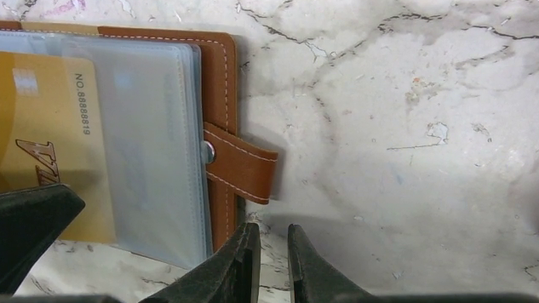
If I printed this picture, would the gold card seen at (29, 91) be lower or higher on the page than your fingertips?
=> The gold card seen at (29, 91) is higher in the picture.
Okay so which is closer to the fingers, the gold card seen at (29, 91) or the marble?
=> In the comparison of the gold card and the marble, the gripper's nearest is the marble.
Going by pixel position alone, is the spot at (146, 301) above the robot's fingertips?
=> No.
